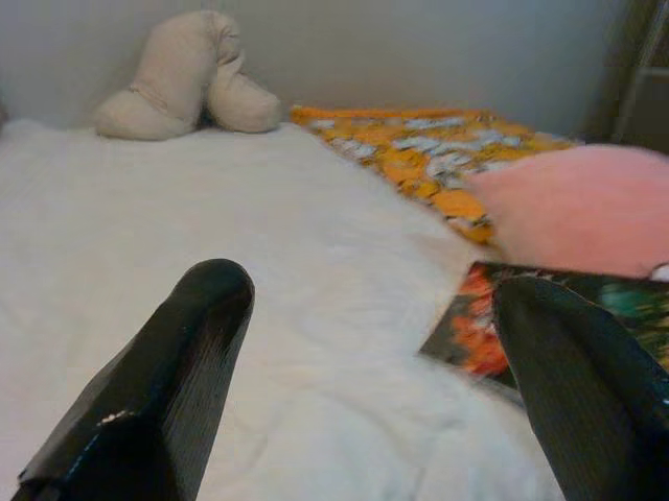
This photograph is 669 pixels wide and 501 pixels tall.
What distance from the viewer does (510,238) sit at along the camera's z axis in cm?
53.8

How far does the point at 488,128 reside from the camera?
1.338 metres

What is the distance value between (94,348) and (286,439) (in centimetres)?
20.7

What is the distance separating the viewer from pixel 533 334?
0.085 metres

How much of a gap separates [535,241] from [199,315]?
0.486m

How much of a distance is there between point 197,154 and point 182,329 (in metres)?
0.920

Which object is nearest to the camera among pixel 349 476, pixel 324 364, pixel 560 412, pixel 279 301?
pixel 560 412

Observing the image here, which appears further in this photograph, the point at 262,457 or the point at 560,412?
the point at 262,457

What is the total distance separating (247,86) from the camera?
1113 millimetres

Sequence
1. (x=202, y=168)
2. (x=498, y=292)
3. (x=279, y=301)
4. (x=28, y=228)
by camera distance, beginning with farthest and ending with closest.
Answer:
1. (x=202, y=168)
2. (x=28, y=228)
3. (x=279, y=301)
4. (x=498, y=292)

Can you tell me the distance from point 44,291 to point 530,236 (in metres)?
0.554

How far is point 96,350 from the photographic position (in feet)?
1.282

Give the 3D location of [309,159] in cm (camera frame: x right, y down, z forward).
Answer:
(-6.9, -20.8, 96.3)

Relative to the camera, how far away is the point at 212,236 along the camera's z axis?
24.03 inches

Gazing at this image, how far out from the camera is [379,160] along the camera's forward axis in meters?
0.960

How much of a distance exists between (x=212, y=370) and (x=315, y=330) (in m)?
0.371

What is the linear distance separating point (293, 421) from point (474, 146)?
97.3 cm

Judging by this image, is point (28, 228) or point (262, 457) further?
point (28, 228)

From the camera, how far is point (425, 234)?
0.669m

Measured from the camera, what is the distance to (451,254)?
61.8cm

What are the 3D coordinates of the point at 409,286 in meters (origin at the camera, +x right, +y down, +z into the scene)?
(0.086, 0.044, 0.532)

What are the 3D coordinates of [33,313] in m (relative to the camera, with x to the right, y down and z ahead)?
(-0.311, 0.064, 0.426)

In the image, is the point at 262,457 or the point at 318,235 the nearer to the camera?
the point at 262,457
